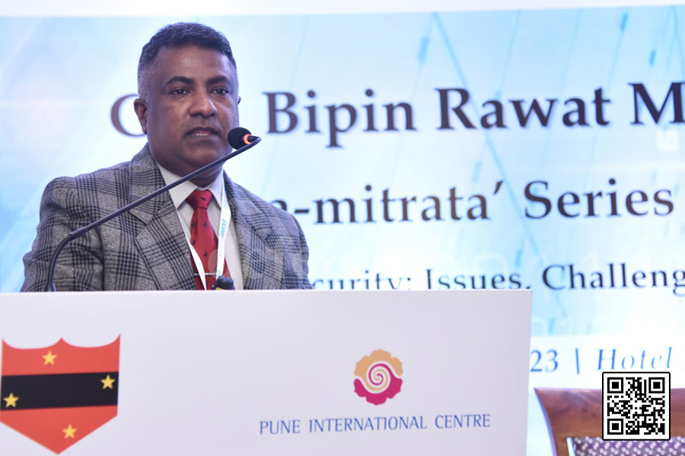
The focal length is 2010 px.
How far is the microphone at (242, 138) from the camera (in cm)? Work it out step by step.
Opposite edges: (231, 147), (256, 136)
Physical size parallel to the image plane: about 3.6 cm
Apparent size = sqrt((256 - 231)^2 + (147 - 136)^2) = 27 px
Distance from the camera = focal length * physical size / apparent size = 2010 * 3.6 / 27 = 268.0 cm
